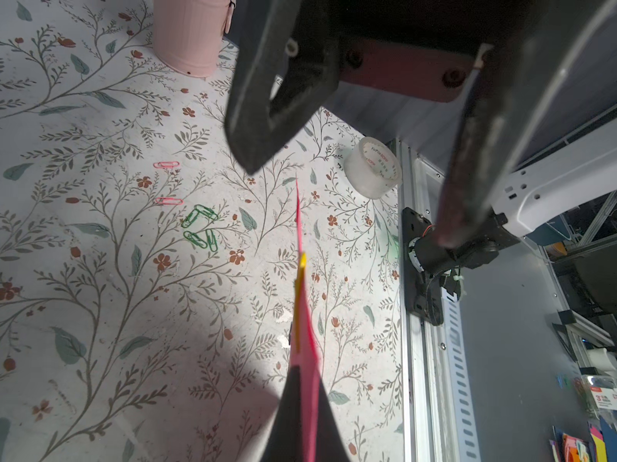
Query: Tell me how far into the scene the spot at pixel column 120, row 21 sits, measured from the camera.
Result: 0.366 m
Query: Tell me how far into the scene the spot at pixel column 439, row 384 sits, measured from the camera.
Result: 0.365 m
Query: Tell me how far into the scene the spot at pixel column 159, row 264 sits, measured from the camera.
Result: 0.254 m
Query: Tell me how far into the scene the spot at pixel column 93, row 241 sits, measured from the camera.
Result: 0.235 m
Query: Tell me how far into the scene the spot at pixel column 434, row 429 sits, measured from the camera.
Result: 0.330 m
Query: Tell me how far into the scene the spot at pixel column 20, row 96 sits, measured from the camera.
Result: 0.257 m
